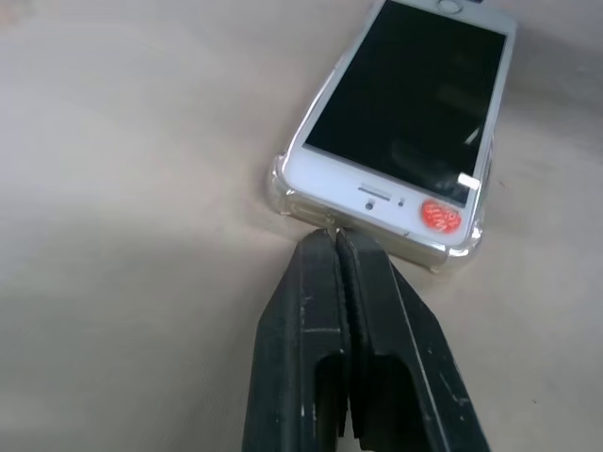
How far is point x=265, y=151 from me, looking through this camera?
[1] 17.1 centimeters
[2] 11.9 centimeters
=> 2
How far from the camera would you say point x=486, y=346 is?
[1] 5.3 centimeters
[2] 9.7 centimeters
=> 2
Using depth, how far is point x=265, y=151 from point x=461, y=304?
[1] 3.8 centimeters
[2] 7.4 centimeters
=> 2
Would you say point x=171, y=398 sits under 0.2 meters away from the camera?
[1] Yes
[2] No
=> 1
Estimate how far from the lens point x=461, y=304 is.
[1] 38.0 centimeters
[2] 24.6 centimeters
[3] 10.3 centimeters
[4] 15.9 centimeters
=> 3
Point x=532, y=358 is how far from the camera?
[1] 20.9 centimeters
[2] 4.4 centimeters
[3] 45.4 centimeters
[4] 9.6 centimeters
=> 4
